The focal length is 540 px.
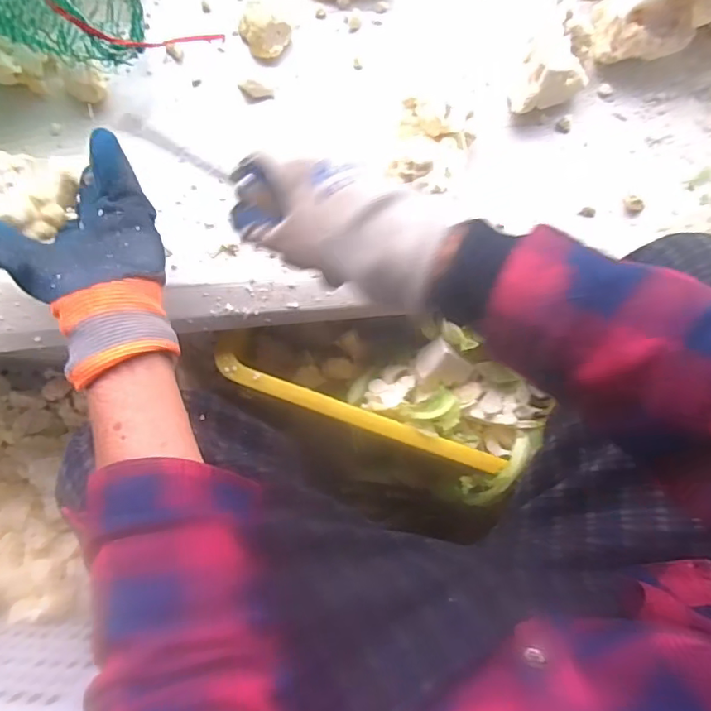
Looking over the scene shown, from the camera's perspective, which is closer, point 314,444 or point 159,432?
point 159,432

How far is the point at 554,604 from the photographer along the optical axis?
37.0cm

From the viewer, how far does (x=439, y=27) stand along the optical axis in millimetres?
505

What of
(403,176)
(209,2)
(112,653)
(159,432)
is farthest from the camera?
(209,2)

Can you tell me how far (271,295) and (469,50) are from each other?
0.292 metres

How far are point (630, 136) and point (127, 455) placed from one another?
529 mm

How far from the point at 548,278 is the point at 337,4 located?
39.8 cm

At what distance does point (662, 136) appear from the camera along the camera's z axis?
0.530m

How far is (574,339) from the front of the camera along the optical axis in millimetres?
269

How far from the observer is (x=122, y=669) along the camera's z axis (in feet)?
0.907

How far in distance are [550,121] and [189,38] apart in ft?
1.149

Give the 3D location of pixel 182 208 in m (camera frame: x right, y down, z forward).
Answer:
(-0.158, -0.133, 0.476)

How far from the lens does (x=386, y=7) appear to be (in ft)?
1.687

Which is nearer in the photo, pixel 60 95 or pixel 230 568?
pixel 230 568

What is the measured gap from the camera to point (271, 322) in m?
0.493

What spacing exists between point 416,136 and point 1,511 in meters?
0.723

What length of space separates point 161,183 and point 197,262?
3.20 inches

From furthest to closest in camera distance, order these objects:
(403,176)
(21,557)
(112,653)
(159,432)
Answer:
(21,557) > (403,176) > (159,432) > (112,653)

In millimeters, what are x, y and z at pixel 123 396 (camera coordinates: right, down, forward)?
(-146, 26, 330)

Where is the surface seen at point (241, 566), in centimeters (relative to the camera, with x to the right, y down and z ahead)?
(-6.7, 12.3, 31.4)

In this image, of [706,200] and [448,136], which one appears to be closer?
[448,136]

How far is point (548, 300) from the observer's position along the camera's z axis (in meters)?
0.269

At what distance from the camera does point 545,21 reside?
46.9 cm
